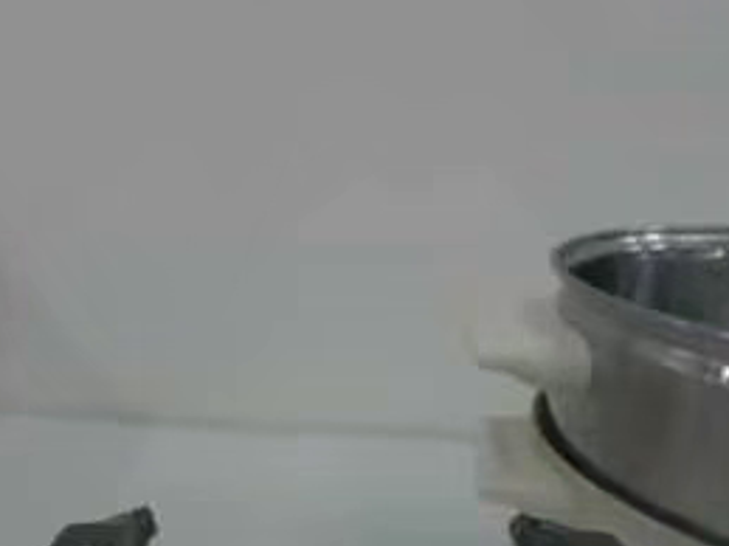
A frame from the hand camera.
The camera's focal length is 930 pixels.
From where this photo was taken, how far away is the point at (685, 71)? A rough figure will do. 703 mm
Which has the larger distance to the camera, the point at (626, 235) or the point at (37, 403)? The point at (37, 403)
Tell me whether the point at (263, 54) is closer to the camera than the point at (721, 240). No
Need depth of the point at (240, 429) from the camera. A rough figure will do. 759 mm
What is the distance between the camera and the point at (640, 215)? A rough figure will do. 724 mm
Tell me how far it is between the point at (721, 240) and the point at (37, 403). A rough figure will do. 553 mm
